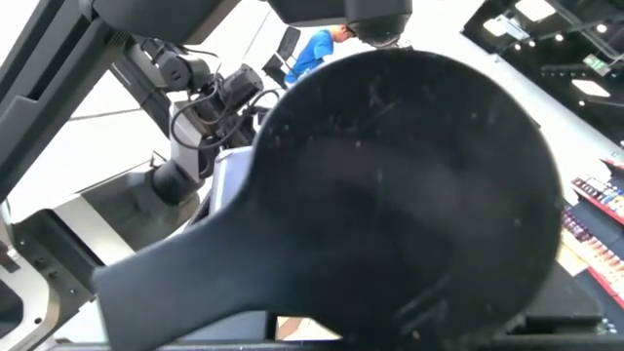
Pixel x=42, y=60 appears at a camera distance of 18 cm.
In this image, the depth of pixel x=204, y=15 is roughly 15 cm.
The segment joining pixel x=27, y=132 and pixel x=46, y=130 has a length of 1 cm.
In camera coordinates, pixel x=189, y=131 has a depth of 48 cm.
